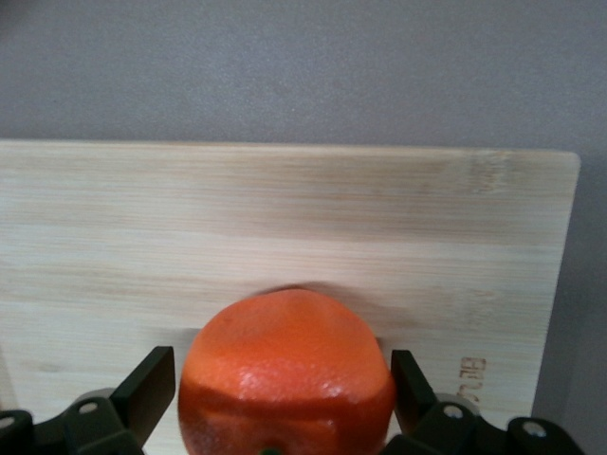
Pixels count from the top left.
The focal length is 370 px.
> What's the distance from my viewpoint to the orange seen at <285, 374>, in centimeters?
11.1 cm.
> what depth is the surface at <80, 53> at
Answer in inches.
6.1 in.
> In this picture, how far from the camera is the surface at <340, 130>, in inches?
5.9 in.
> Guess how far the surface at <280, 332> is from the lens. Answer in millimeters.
120 mm.
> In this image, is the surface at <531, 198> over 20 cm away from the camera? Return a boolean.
False
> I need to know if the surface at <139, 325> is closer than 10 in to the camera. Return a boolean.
True
